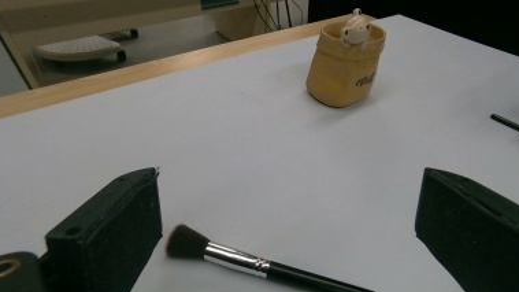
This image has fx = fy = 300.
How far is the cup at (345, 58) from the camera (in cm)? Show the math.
Real size ≈ 7.3 cm
Edge pixels: (315, 49), (376, 67)
Size in the image = √((376 - 315)² + (67 - 49)²) = 64 px
Depth = focal length × real size / size in the image = 300 × 7.3 / 64 = 34.2 cm
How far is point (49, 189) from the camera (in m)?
0.254
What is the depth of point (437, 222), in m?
0.086
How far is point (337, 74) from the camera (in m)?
0.330
